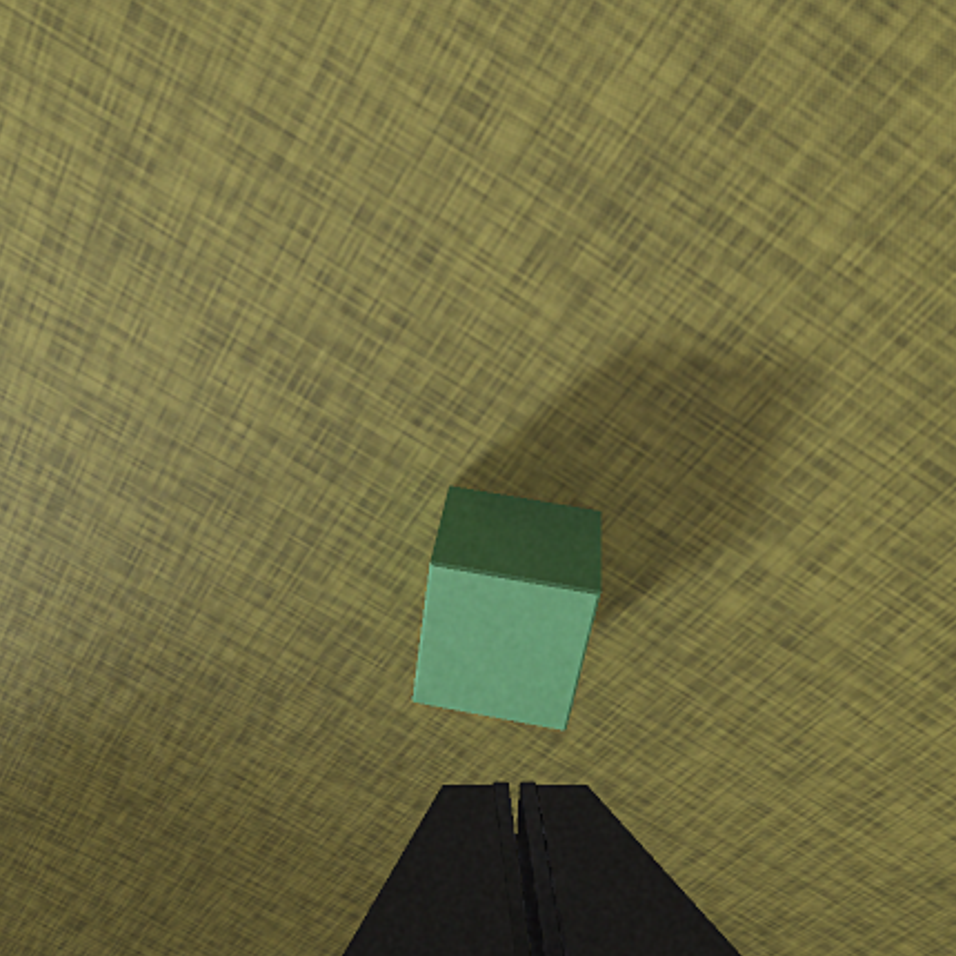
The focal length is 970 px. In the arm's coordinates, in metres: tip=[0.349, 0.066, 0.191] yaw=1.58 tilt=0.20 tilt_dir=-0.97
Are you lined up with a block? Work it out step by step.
Block: at (510, 608)
Where the gripper would land: (558, 334)
Error right in the image ≈ -0.004 m
Error up in the image ≈ -0.047 m
Image right, in the arm's axes = (cos(yaw), sin(yaw)) = (cos(1.58), sin(1.58)) = (-0.009, 1.000)
Image up, in the arm's axes = (-sin(yaw), cos(yaw)) = (-1.000, -0.009)
Move = error right × image right + error up × image up = -0.004 × (-0.009, 1.000) + (-0.047) × (-1.000, -0.009) = (0.047, -0.004) m
Goal = tip + move = (0.349, 0.066) + (0.047, -0.004) = (0.396, 0.062) m
Length of the move = √(0.047² + (-0.004)²) = 0.047 m
Lined up (within 0.02 m)? 0.047 ≥ 0.02, so no
